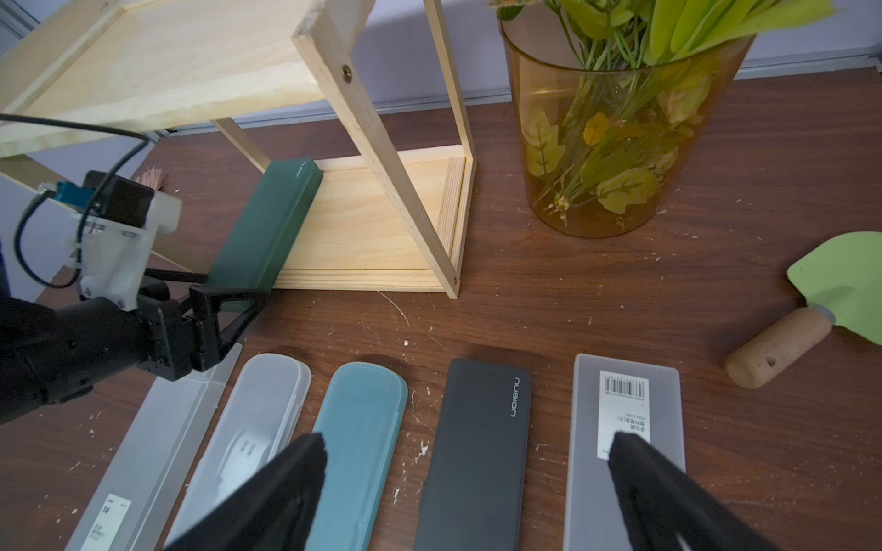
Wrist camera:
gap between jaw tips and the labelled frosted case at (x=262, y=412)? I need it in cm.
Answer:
around 29.1 centimetres
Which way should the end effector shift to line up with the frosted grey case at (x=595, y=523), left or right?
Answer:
right
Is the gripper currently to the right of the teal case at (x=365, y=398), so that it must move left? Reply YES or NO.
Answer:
YES
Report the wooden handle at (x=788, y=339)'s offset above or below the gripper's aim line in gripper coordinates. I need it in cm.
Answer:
down by 4.4 centimetres
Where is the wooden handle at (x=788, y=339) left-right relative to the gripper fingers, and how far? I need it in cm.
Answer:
right by 23.2 centimetres
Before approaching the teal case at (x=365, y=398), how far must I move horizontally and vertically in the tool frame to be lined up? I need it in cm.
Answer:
left by 8.0 centimetres, down by 13.2 centimetres
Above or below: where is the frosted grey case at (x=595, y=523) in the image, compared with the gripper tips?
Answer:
below
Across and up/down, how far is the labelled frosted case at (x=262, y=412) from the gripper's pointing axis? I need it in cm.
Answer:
left by 18.9 centimetres, down by 16.0 centimetres
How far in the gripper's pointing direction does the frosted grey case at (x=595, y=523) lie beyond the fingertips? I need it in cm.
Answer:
around 5.0 centimetres
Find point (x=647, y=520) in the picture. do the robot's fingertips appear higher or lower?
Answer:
higher
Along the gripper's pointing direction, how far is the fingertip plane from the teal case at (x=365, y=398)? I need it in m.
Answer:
around 0.143 metres
